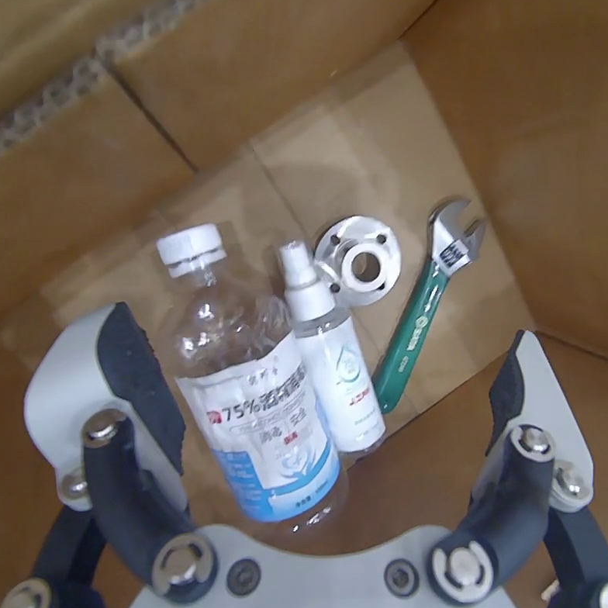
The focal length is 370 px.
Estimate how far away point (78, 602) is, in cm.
6.8
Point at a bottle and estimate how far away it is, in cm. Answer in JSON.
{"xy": [324, 328], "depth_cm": 22.0}
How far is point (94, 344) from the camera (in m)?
0.090
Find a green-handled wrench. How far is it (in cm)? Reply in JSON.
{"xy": [454, 248], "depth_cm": 24.4}
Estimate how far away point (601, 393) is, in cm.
21.2
